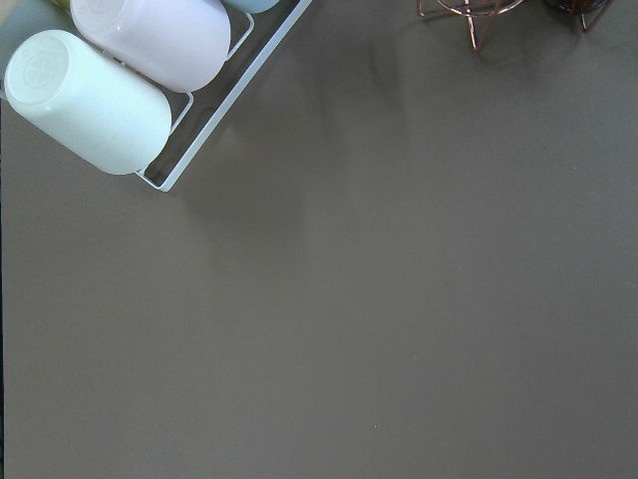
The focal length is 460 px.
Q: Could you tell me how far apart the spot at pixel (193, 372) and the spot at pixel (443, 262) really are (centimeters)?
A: Around 23.4 cm.
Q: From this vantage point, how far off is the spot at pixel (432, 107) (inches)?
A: Maybe 15.6 in.
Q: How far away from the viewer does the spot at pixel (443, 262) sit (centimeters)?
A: It's 38.3 cm away.
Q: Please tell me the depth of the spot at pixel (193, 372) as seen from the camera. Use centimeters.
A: 40.5 cm or so.
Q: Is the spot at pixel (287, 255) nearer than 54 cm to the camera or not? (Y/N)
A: Y
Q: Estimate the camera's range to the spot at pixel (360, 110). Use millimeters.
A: The depth is 406 mm.
